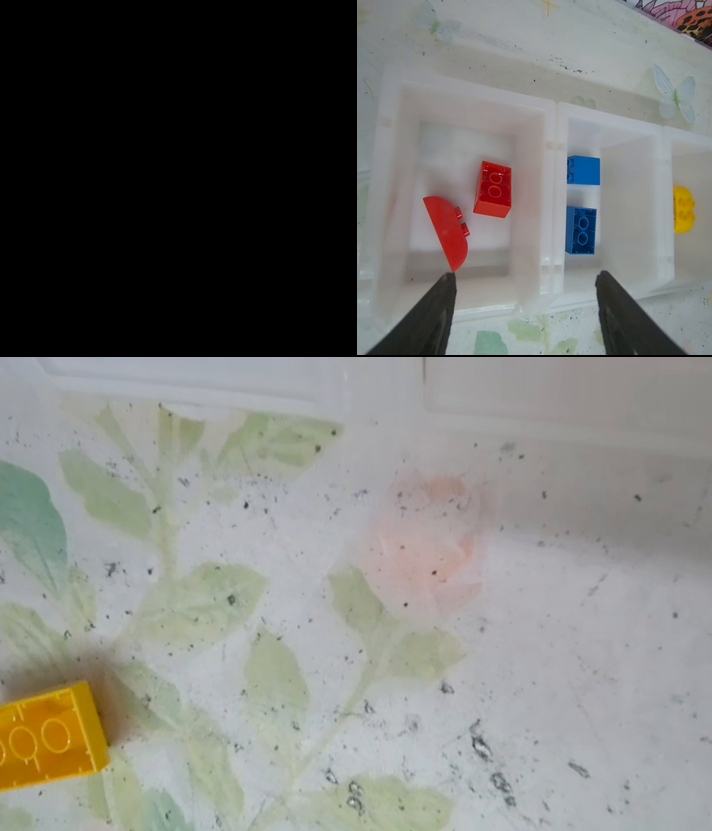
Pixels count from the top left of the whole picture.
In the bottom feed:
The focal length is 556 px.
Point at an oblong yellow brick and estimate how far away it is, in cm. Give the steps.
Position in the image: (27, 738)
Edge pixels: (16, 700), (41, 783)
Size in the image = sqrt((41 - 16)^2 + (783 - 700)^2) = 87 px
Real size ≈ 3.2 cm
Depth = focal length * real size / size in the image = 556 * 3.2 / 87 = 20.5 cm
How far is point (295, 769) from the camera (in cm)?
21.4
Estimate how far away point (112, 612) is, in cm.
22.3
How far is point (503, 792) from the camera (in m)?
0.197
